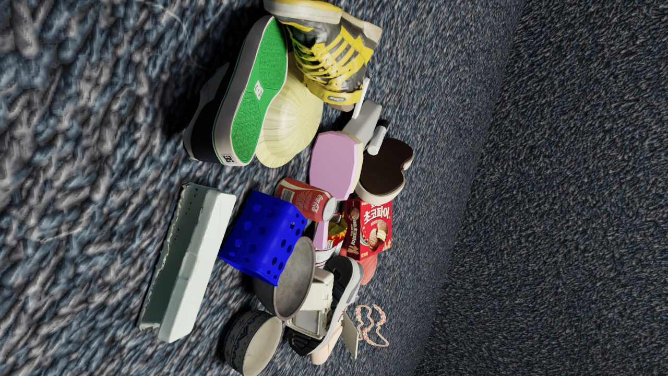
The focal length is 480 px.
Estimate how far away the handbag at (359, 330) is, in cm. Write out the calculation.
Opposite edges: (309, 356), (381, 329)
Real size across the line of sight ≈ 17.9 cm
Apparent size = √((381 - 309)² + (356 - 329)²) = 77 px
Distance = focal length · real size / apparent size = 480 · 17.9 / 77 = 111.6 cm
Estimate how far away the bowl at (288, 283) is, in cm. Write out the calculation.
Opposite edges: (256, 297), (314, 247)
Real size across the line of sight ≈ 13.2 cm
Apparent size = √((314 - 256)² + (297 - 247)²) = 77 px
Distance = focal length · real size / apparent size = 480 · 13.2 / 77 = 82.3 cm
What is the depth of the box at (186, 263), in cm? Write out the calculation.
Opposite edges: (212, 187), (160, 340)
Real size across the line of sight ≈ 20.8 cm
Apparent size = √((212 - 160)² + (340 - 187)²) = 162 px
Distance = focal length · real size / apparent size = 480 · 20.8 / 162 = 61.6 cm
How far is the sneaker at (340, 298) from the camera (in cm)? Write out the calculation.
Opposite edges: (354, 259), (296, 352)
Real size across the line of sight ≈ 23.6 cm
Apparent size = √((354 - 296)² + (352 - 259)²) = 110 px
Distance = focal length · real size / apparent size = 480 · 23.6 / 110 = 103.0 cm
